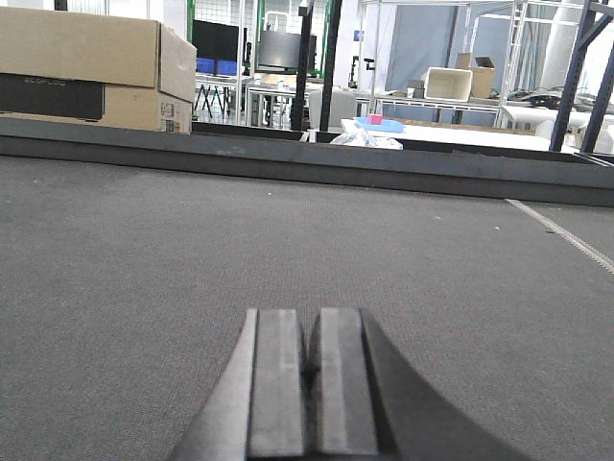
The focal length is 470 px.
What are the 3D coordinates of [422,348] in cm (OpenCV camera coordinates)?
(10.2, 11.6, 41.7)

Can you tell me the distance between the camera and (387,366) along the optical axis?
0.303 ft

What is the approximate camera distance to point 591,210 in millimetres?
903

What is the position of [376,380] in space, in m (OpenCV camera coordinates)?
(0.013, 0.030, 0.087)

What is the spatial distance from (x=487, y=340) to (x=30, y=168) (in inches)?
33.32

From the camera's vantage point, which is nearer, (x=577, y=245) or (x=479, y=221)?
(x=577, y=245)

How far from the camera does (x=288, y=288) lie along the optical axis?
1.651 feet

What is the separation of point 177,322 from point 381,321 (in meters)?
0.188

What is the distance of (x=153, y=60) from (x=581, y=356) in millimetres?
847

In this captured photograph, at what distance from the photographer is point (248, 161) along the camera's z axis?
94.6 cm

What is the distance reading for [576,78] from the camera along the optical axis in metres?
1.626

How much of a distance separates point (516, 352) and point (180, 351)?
286 millimetres

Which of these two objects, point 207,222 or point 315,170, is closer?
point 207,222

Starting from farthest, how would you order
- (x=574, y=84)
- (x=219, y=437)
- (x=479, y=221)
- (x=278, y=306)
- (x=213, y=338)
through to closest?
(x=574, y=84) > (x=479, y=221) > (x=278, y=306) > (x=213, y=338) > (x=219, y=437)

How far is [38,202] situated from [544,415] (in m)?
0.690

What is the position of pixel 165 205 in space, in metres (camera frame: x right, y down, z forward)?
(-0.219, -0.016, 0.744)

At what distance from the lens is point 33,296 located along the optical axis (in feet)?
1.468

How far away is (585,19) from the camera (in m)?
1.634

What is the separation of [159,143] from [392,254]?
1.781 ft

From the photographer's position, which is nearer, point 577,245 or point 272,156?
point 577,245

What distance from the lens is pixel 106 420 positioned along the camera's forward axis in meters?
0.304

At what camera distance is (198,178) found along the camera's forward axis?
3.040 ft

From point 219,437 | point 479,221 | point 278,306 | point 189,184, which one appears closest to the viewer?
point 219,437
